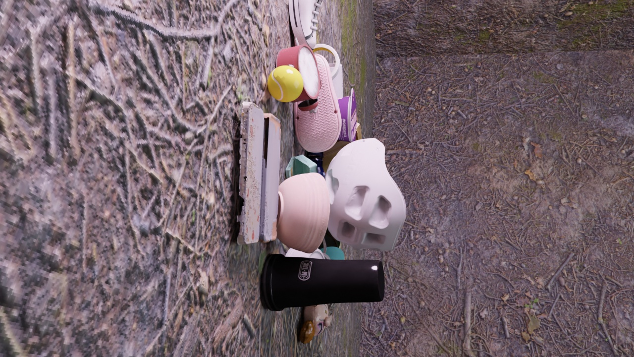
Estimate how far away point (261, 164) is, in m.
0.713
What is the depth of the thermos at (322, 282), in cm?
83.1
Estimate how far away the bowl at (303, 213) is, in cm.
83.6
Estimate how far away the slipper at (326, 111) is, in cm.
102.7
